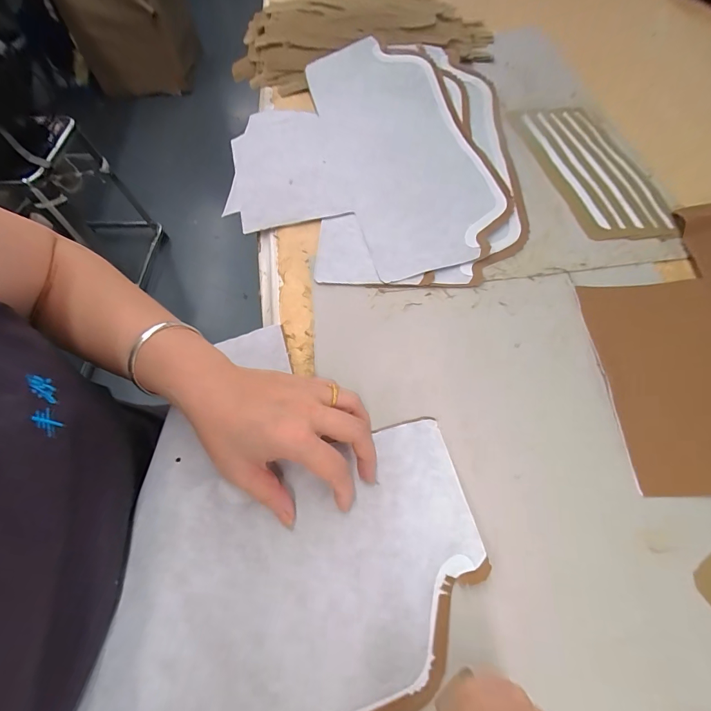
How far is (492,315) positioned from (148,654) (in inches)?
14.32

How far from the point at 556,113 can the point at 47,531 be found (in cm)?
68.7

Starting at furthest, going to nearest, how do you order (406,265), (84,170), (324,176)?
(84,170)
(324,176)
(406,265)

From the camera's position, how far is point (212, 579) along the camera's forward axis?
24.0 cm

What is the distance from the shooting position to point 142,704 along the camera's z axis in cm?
19.7

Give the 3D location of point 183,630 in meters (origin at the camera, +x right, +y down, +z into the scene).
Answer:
(-0.102, 0.162, 0.220)

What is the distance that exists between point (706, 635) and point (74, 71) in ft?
8.38

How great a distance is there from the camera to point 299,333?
1.178ft

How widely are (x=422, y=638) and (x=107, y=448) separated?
0.799ft

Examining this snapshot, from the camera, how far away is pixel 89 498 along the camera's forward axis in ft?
0.73

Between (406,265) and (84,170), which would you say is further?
(84,170)

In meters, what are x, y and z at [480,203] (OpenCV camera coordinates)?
(0.146, -0.178, 0.436)

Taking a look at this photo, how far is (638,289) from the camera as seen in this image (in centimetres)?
37.9

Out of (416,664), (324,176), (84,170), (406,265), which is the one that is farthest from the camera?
(84,170)

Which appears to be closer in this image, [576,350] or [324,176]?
[576,350]

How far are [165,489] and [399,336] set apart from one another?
0.764 feet

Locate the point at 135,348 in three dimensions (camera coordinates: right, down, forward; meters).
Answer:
(-0.160, -0.005, 0.270)

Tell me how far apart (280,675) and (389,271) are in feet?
1.10

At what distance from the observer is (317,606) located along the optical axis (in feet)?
0.83

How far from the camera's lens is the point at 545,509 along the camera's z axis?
0.29m

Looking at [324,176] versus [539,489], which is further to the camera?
[324,176]

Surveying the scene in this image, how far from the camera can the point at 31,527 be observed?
7.02 inches

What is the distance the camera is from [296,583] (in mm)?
259
